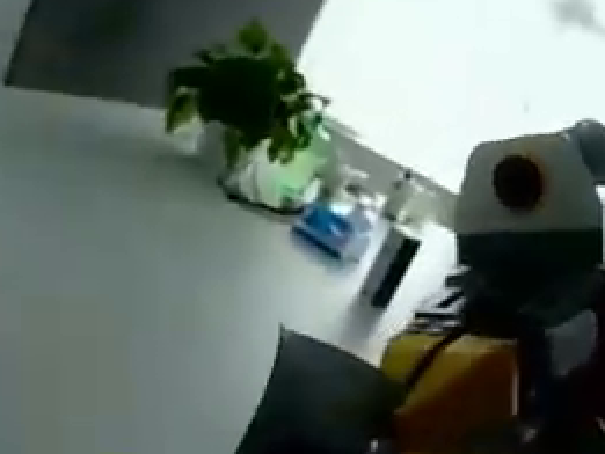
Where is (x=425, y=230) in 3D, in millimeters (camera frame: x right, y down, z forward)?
(439, 11, 1726)

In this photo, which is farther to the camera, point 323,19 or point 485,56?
point 323,19

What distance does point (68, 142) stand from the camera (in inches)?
36.31

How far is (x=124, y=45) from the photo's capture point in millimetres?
2931

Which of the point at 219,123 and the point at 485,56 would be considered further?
the point at 485,56

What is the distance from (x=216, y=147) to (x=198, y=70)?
20.0 centimetres

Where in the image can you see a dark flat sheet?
[321,448]

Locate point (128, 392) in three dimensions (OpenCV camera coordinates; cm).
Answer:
(-14.7, 14.0, 38.2)

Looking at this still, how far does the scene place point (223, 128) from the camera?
1.125m

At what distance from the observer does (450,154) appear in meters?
2.415

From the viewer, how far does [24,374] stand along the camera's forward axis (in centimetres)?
33.7

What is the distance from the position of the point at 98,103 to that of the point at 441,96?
171.3cm

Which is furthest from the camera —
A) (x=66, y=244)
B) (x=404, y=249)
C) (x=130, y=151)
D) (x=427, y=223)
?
(x=427, y=223)

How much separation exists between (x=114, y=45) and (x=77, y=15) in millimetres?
487

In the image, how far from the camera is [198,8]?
2.752 metres

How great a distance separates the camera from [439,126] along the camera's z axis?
7.965 feet

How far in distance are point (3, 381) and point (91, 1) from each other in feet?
11.185

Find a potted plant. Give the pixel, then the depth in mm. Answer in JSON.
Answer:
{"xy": [253, 112], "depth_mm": 1125}

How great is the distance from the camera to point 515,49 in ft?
7.337
